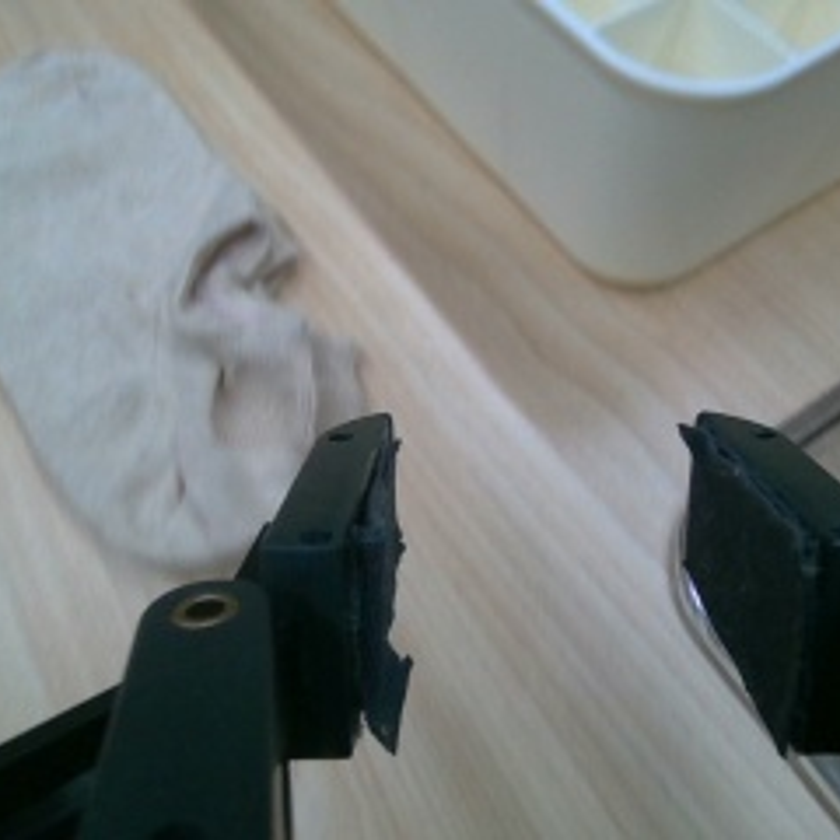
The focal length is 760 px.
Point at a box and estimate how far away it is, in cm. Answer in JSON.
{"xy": [663, 117], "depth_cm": 15.9}
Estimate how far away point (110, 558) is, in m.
0.18
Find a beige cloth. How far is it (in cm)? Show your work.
Location: (176, 386)
Edges: (0, 383), (277, 226)
Size in pixels = √((277 - 0)² + (383 - 226)²) = 318 px
Real size ≈ 8.8 cm
Depth = focal length · real size / size in pixels = 760 · 8.8 / 318 = 21.0 cm
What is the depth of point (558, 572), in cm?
18.4
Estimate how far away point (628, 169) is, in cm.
17.7
